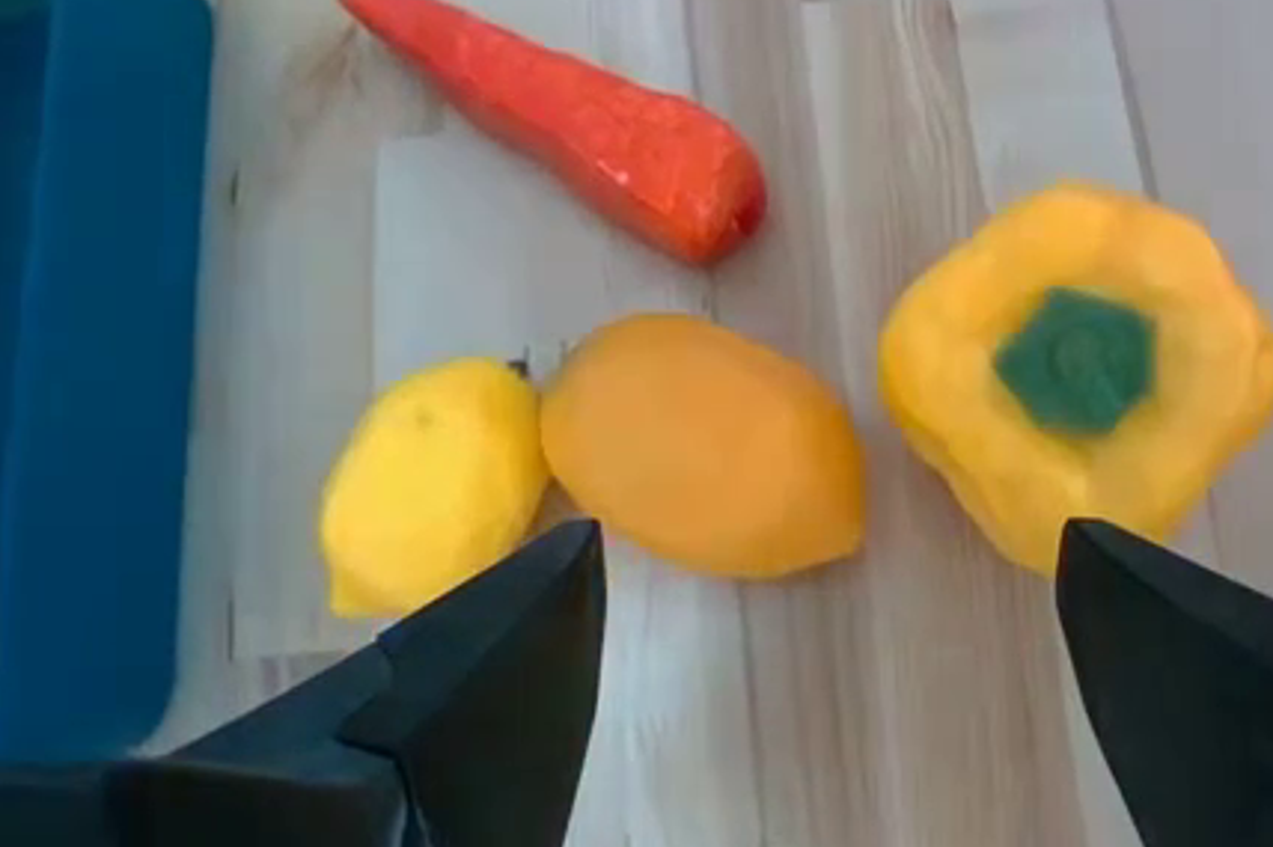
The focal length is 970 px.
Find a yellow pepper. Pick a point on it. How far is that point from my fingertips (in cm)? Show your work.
Where the fingertips would meet: at (833, 571), depth: about 11.0 cm
Yellow pepper: at (1081, 367), depth: about 18.0 cm
Forward = object depth - fingertip depth = 18.0 - 11.0 = 7.0 cm
Right of the fingertips: about 5.3 cm
Down from the fingertips: about -2.6 cm
Straight-line distance = sqrt(forward^2 + right^2 + down^2) = sqrt(7.0^2 + 5.3^2 + (-2.6)^2) = 9.2 cm
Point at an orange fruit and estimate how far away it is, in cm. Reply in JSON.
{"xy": [709, 441], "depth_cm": 20.5}
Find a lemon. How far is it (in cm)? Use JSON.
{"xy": [429, 479], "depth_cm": 21.7}
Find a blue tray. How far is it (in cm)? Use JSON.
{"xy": [52, 304], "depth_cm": 21.4}
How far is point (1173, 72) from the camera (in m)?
0.271
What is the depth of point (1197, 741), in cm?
8.0
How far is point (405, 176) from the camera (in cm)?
28.5
